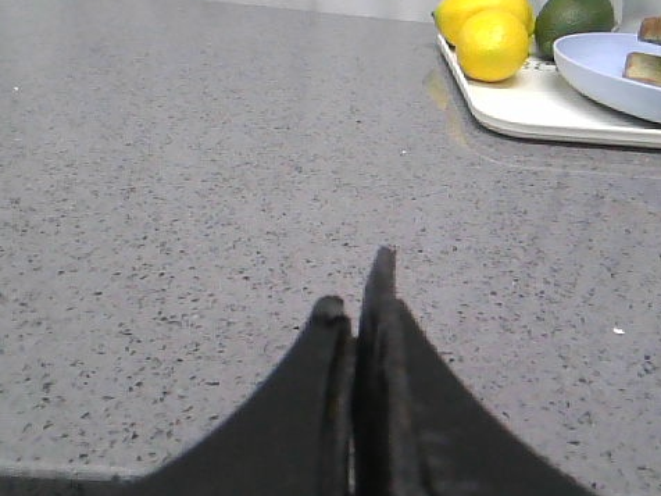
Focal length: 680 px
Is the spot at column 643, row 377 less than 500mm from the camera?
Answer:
Yes.
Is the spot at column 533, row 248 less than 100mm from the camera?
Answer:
No.
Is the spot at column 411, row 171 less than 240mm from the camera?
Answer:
No.
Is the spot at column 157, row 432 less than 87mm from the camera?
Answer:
No.
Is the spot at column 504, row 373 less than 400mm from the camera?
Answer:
Yes.
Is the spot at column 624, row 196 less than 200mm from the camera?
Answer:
No.
